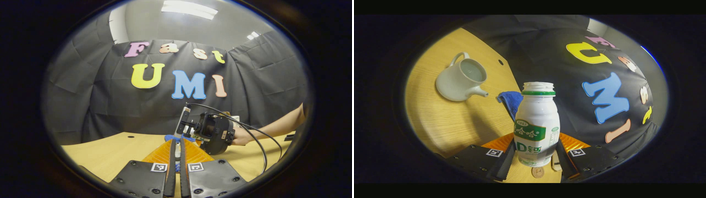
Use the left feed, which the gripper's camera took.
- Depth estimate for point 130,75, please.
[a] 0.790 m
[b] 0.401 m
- [a] 0.790 m
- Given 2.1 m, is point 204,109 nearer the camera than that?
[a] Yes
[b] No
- [a] Yes
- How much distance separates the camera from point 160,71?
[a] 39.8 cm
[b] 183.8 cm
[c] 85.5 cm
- [c] 85.5 cm
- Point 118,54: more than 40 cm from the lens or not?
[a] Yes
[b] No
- [a] Yes
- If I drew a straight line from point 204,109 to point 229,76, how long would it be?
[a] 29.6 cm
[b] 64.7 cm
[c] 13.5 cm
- [b] 64.7 cm
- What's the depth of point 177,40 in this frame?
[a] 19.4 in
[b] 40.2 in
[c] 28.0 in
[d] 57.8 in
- [b] 40.2 in
